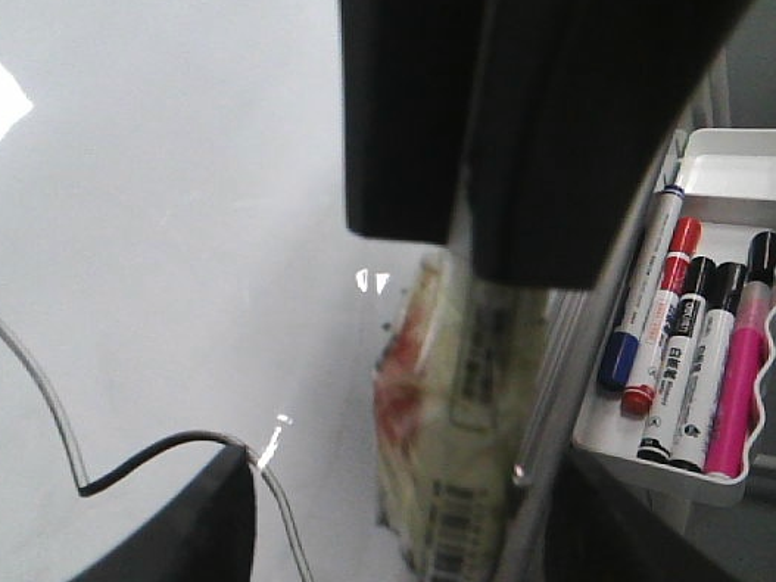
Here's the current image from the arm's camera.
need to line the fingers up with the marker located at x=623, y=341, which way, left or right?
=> right
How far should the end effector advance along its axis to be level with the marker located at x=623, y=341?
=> 28.8 centimetres
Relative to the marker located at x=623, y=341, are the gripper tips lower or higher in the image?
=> lower
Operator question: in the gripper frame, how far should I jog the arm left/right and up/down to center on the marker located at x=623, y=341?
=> 13.3 centimetres to the right / 10.2 centimetres down
